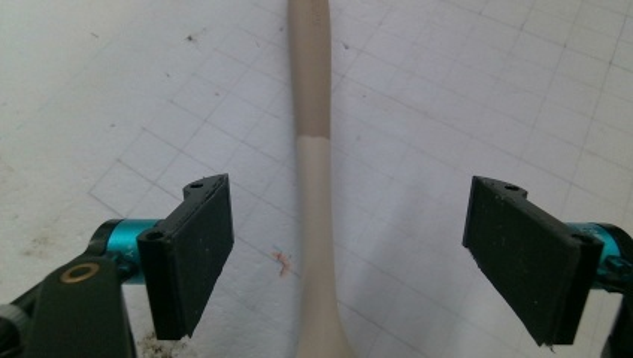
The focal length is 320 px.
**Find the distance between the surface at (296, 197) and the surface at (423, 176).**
roughly 58 mm

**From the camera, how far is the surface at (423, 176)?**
roughly 146 mm

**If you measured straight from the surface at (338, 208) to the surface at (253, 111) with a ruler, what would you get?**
roughly 66 mm

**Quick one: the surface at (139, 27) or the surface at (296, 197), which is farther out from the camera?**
the surface at (139, 27)

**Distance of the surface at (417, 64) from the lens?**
roughly 171 mm

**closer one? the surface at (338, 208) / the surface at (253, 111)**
the surface at (338, 208)

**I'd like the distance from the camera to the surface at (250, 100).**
roughly 165 mm

